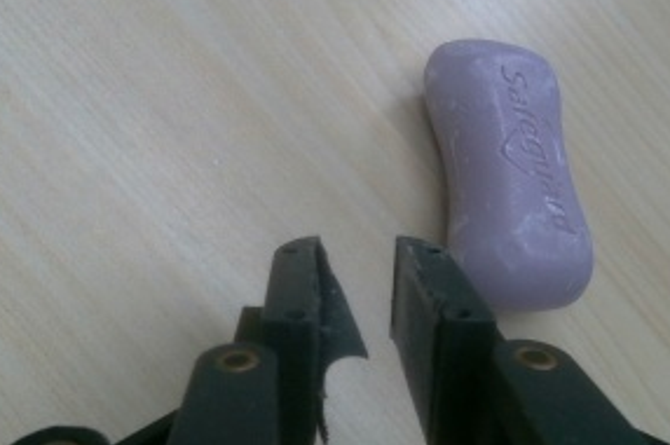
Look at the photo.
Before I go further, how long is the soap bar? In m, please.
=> 0.088
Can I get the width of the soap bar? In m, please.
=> 0.036
